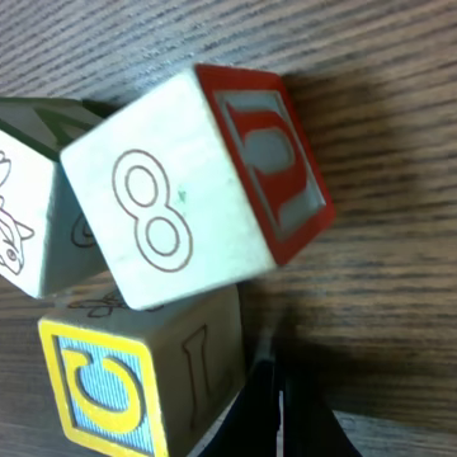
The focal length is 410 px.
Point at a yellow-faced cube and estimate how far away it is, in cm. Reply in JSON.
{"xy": [146, 366], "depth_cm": 7.1}
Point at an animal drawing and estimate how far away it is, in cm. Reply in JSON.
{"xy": [8, 232], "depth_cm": 7.7}
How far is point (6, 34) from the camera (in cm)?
10.5
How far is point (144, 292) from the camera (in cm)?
6.7
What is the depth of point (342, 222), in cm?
8.1
